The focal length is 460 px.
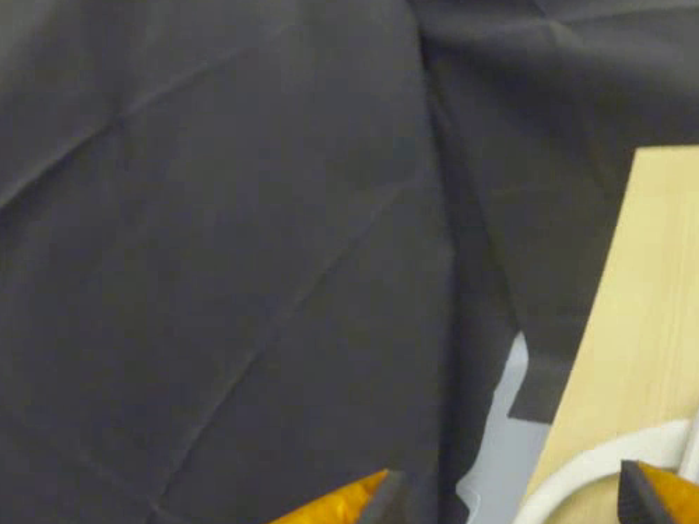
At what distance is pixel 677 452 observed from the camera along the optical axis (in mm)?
199

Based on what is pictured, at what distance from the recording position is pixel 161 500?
55.6 cm

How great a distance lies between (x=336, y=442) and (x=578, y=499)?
0.642 m

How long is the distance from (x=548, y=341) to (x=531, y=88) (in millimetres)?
814

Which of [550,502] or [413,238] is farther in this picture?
[413,238]

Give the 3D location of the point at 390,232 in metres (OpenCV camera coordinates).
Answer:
(0.083, -0.068, 0.910)

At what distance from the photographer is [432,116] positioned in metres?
0.997

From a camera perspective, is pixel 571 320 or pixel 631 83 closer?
pixel 631 83

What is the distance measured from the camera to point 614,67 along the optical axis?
2.051 ft

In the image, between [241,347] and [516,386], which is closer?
[241,347]

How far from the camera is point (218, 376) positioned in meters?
0.663

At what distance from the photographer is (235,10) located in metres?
0.625

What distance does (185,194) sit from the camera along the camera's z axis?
62.6 cm

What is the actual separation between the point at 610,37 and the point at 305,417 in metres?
0.943

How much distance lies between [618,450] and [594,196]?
0.740 meters

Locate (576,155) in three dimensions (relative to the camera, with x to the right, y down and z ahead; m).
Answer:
(0.439, -0.254, 0.791)

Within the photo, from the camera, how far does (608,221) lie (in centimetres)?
82.5
